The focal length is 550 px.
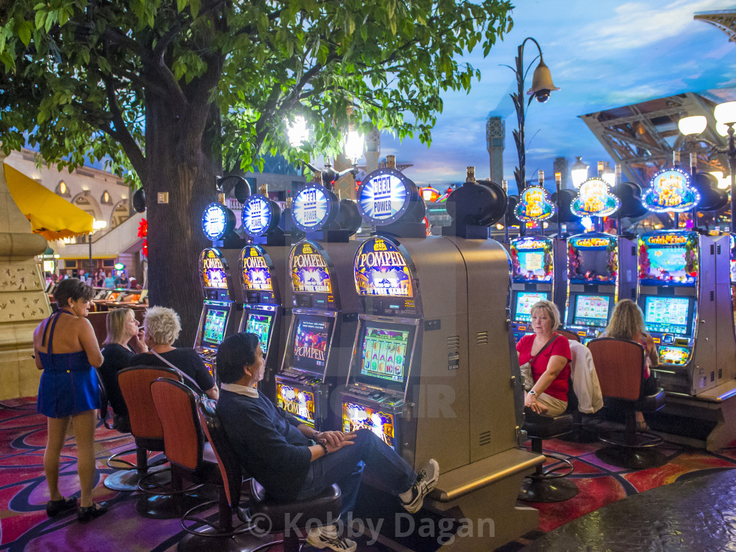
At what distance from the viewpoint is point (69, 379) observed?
409 centimetres

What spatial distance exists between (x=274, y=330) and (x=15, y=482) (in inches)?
106

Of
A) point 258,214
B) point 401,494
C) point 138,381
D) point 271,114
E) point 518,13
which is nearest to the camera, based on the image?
point 401,494

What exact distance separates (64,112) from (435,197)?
6305 mm

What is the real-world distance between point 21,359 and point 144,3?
252 inches

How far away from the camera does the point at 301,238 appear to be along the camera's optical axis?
594cm

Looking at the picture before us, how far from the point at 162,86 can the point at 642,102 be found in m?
24.7

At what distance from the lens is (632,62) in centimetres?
1917

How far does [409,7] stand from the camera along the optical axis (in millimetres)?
5064

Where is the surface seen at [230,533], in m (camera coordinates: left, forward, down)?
(0.90, 3.61, 1.69)

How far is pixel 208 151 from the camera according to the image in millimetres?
6683

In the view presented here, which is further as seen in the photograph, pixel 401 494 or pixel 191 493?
pixel 191 493

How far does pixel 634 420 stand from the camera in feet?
17.1

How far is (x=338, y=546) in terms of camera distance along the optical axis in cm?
309

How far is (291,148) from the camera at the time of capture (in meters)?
8.08

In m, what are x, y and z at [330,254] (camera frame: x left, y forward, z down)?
(0.32, 4.59, -0.18)

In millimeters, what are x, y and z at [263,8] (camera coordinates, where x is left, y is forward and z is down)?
(913, 4782, -2330)

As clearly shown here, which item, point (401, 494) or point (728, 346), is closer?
point (401, 494)

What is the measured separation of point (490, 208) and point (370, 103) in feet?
12.9

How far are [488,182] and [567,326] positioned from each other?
11.5ft

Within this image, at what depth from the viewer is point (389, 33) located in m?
5.37

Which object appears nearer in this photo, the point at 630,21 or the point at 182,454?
the point at 182,454

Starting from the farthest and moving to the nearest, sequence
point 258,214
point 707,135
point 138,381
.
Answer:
point 707,135 > point 258,214 > point 138,381
